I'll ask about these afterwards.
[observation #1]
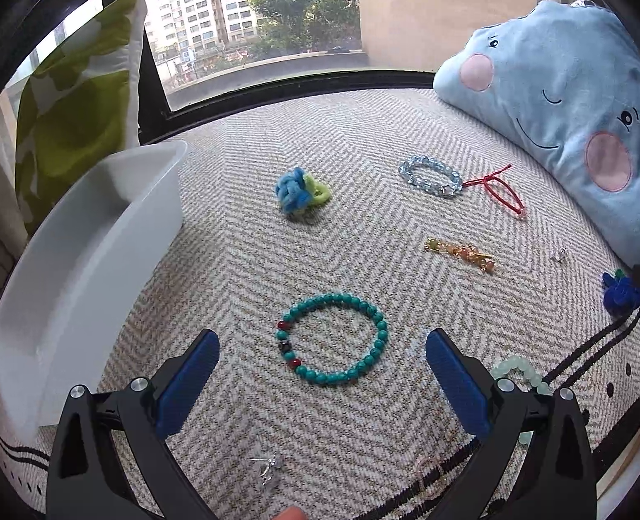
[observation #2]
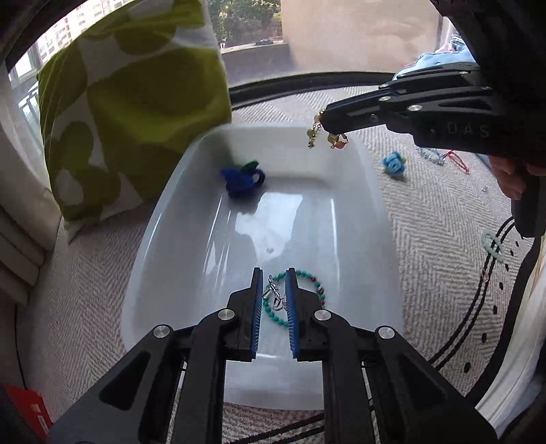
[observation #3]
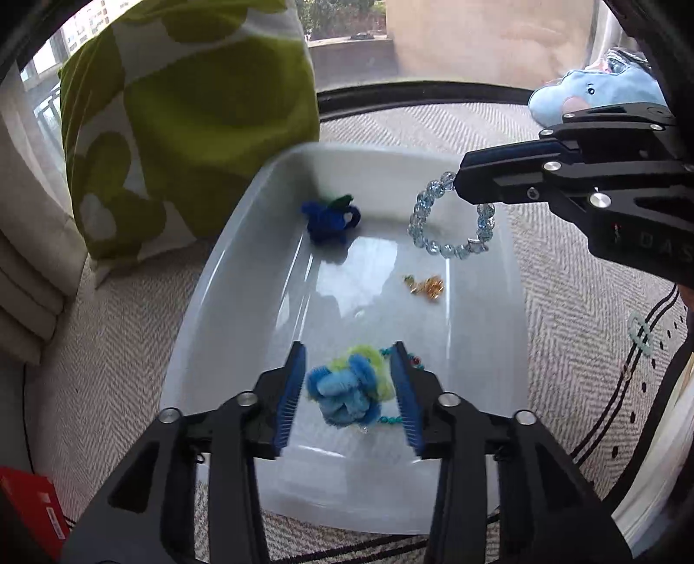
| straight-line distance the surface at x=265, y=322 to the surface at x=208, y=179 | 137 mm. |
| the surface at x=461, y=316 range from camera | 202 mm. |
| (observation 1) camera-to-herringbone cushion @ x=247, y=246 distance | 195 mm. |
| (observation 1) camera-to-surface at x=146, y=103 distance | 350 mm. |
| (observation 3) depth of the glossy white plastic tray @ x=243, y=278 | 192 mm. |
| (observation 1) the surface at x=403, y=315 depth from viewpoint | 150 mm. |
